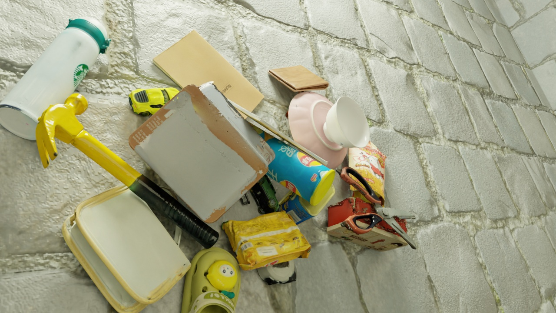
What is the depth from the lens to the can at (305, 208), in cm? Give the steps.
Edges: (278, 203), (333, 195)
Real size across the line of sight ≈ 10.7 cm
Size in the image = √((333 − 278)² + (203 − 195)²) = 56 px
Focal length ≈ 400 px
Distance = focal length × real size / size in the image = 400 × 10.7 / 56 = 76.4 cm
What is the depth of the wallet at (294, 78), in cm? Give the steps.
Edges: (268, 71), (328, 85)
Real size across the line of sight ≈ 14.6 cm
Size in the image = √((328 − 268)² + (85 − 71)²) = 62 px
Distance = focal length × real size / size in the image = 400 × 14.6 / 62 = 94.2 cm
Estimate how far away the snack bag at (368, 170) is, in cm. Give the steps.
Edges: (365, 146), (364, 199)
Real size across the line of sight ≈ 12.8 cm
Size in the image = √((365 − 364)² + (199 − 146)²) = 53 px
Distance = focal length × real size / size in the image = 400 × 12.8 / 53 = 96.6 cm
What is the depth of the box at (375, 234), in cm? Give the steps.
Edges: (328, 217), (407, 243)
Real size across the line of sight ≈ 17.8 cm
Size in the image = √((407 − 328)² + (243 − 217)²) = 83 px
Distance = focal length × real size / size in the image = 400 × 17.8 / 83 = 85.8 cm
